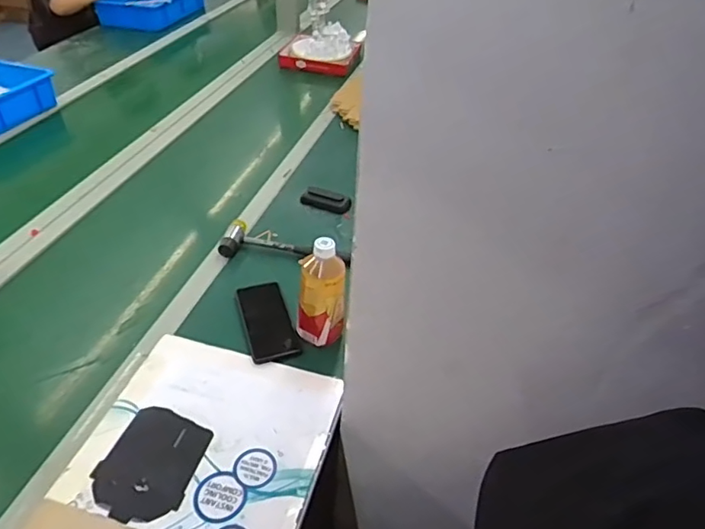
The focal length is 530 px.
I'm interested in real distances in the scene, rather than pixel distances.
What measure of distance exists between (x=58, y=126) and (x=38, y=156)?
0.101 metres

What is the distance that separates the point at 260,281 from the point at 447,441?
416mm

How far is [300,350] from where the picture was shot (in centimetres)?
83.6

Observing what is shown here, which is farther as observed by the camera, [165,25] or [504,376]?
[165,25]

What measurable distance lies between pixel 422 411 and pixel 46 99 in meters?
1.297

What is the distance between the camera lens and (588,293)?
20.68 inches

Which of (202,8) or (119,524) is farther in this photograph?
(202,8)

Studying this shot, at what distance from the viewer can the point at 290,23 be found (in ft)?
6.383

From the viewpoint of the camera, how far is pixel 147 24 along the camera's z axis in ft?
6.441

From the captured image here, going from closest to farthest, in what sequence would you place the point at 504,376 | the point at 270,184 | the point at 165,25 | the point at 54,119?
the point at 504,376
the point at 270,184
the point at 54,119
the point at 165,25

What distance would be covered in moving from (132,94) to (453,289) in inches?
78.87

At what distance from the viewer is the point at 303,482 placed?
0.683m

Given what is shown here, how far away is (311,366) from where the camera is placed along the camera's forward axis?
81.8 cm

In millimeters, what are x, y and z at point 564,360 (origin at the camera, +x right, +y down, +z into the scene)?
(239, 108, 595)

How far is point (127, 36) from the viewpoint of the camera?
6.518 feet

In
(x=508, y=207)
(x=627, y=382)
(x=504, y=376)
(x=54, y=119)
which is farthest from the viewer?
(x=54, y=119)

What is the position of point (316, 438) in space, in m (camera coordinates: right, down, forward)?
(-0.050, 0.242, 0.733)

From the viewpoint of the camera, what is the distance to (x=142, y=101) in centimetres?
223.6

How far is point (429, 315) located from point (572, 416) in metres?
0.203

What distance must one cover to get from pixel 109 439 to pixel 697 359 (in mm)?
709

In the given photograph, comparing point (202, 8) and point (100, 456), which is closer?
point (100, 456)

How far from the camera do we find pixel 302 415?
75.4cm

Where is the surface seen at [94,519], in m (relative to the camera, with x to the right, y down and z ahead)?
(-0.308, 0.305, 0.631)
